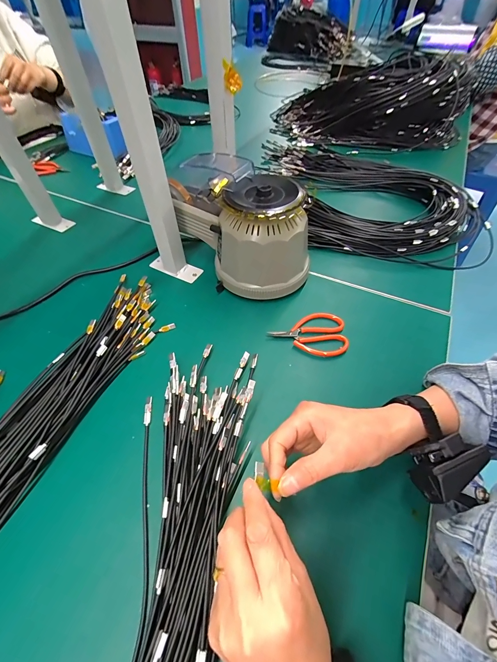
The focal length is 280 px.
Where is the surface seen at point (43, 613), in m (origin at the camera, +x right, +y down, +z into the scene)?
(-0.189, 0.260, 0.261)

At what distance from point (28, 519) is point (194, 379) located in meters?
0.22

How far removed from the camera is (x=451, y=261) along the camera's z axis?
1.695 ft

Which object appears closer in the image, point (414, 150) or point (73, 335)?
point (73, 335)

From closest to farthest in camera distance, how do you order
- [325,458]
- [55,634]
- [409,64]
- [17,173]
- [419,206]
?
[325,458] → [55,634] → [17,173] → [419,206] → [409,64]

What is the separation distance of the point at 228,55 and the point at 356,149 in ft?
1.92

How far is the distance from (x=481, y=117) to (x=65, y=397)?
5.794ft

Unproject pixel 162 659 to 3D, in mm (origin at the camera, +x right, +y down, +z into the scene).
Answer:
(-64, 247, 213)

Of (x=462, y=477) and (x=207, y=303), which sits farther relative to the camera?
(x=207, y=303)

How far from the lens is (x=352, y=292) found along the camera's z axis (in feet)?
1.59

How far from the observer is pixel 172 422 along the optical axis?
1.079 feet

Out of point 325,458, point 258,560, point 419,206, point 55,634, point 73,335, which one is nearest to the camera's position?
point 258,560

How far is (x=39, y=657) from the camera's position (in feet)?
0.79

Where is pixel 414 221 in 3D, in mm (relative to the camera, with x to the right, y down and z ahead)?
(326, -215, 554)

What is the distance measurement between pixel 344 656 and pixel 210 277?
1.539 feet

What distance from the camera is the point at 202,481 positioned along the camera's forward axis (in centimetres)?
29.5

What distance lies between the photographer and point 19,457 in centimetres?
30.3

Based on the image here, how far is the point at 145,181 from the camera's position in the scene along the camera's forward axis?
384mm

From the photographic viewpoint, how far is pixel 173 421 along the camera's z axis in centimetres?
32.9

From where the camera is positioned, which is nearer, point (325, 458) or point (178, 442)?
point (325, 458)

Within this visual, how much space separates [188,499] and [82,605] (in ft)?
0.44

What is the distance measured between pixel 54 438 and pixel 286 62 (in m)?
2.16

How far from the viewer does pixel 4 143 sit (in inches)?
19.53
